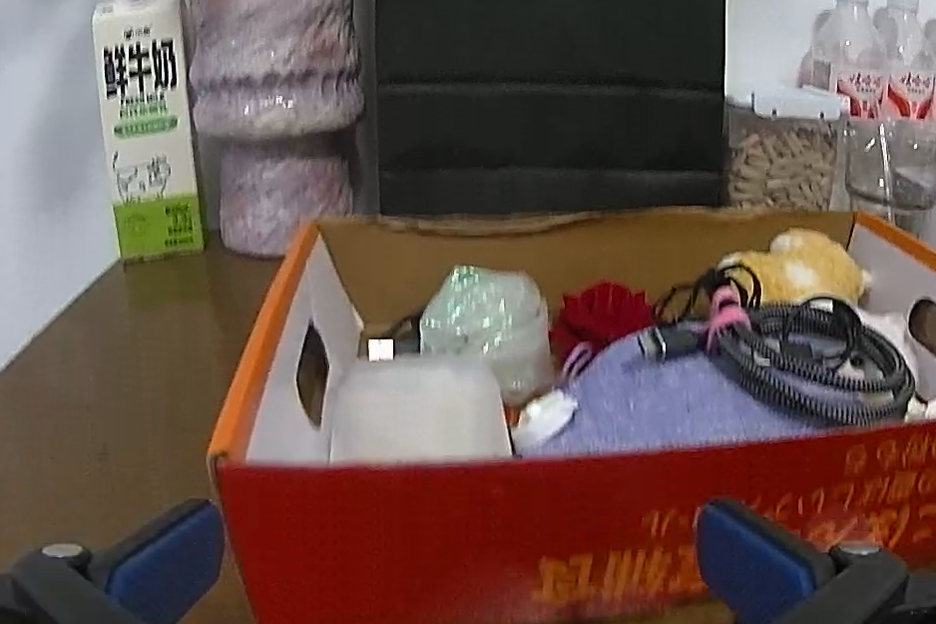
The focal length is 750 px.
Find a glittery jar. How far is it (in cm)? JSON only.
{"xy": [484, 317], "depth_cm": 32.4}
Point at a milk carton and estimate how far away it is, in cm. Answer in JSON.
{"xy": [150, 123], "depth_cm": 53.5}
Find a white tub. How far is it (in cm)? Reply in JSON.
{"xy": [419, 412], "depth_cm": 27.6}
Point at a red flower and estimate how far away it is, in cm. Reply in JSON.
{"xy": [604, 312], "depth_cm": 37.3}
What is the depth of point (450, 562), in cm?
20.4
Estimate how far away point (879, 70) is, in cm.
56.4
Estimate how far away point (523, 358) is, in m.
0.325
